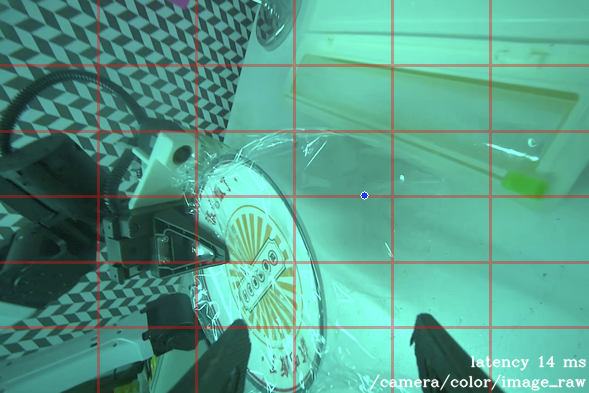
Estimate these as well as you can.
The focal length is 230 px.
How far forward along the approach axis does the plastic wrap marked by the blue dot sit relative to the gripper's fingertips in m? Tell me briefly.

About 0.212 m along the axis.

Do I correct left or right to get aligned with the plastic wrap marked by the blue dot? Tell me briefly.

My answer: right.

